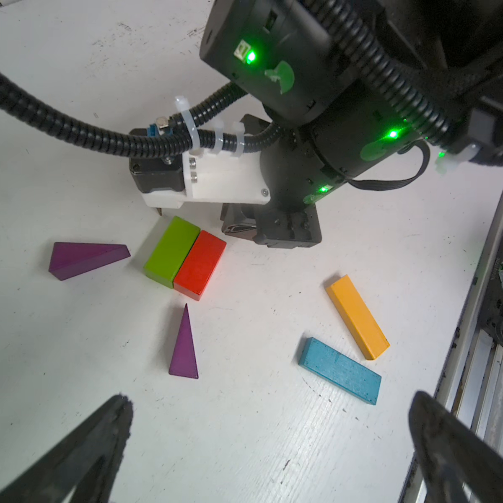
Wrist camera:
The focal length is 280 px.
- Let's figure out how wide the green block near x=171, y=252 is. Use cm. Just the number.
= 3.0
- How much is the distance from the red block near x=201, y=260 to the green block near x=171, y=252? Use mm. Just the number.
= 30
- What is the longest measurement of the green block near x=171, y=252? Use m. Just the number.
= 0.063
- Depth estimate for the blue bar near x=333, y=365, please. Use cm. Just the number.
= 29.8
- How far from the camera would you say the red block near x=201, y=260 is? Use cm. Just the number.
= 28.3
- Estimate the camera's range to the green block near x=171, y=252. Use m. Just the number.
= 0.278
